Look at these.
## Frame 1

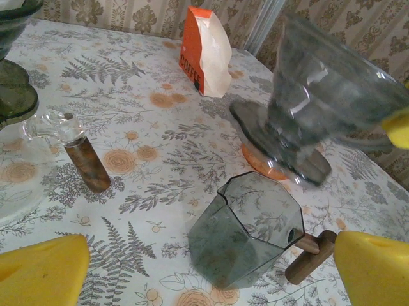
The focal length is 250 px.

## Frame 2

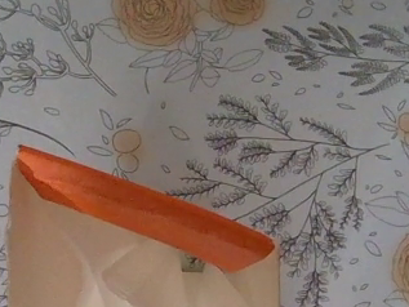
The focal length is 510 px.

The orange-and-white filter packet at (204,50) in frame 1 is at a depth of 485 millimeters.
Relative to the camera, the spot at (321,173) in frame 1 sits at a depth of 184 millimeters.
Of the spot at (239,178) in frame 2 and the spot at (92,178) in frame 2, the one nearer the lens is the spot at (92,178) in frame 2.
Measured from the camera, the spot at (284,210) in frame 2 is 238 millimeters away.
